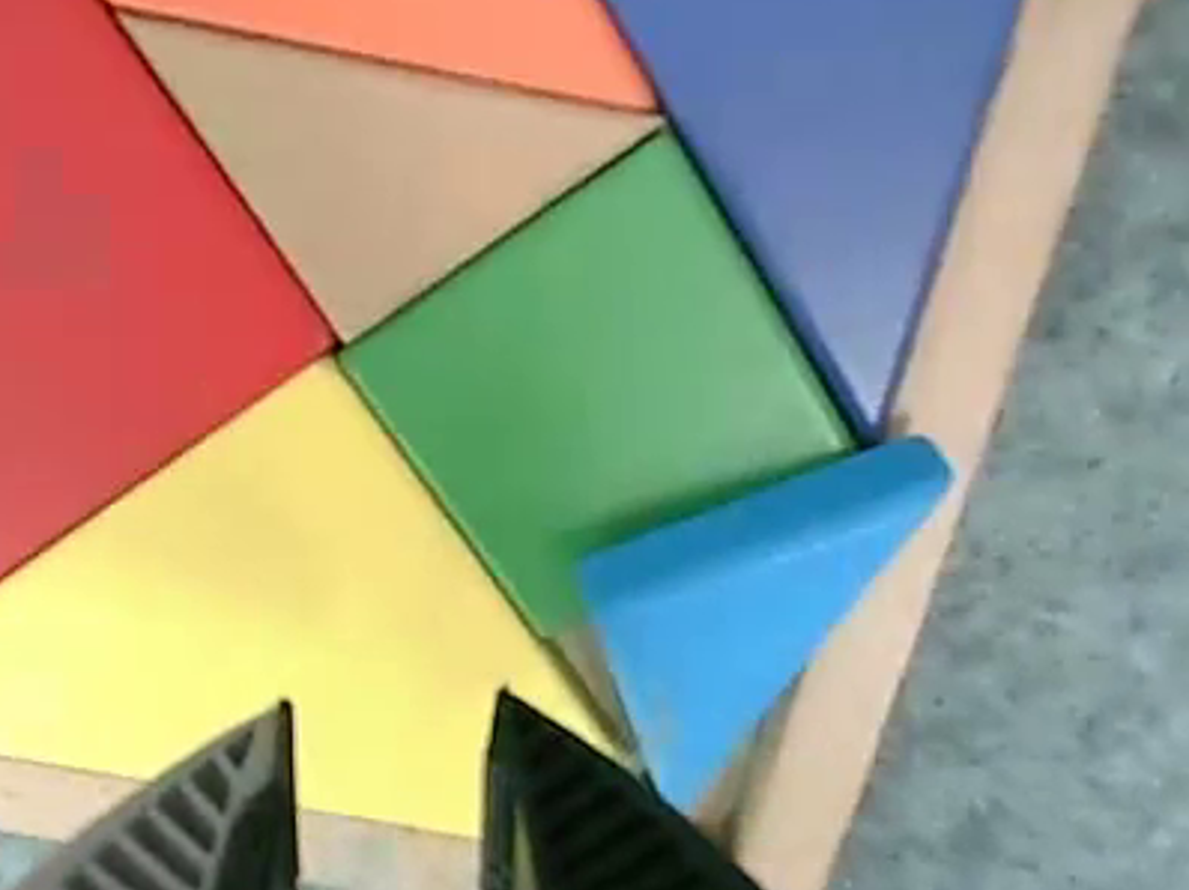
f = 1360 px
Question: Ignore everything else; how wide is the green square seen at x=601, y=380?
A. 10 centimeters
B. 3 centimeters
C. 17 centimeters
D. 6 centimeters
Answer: B. 3 centimeters

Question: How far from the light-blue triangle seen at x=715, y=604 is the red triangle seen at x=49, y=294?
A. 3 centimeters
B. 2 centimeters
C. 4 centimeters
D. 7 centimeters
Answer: D. 7 centimeters

